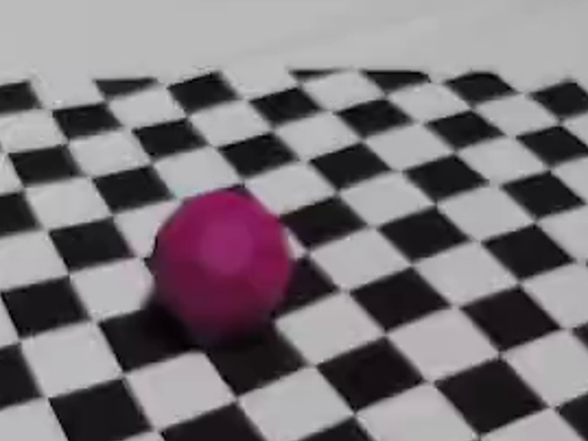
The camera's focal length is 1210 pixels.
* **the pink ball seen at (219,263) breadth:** 3 cm
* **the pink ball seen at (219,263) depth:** 27 cm
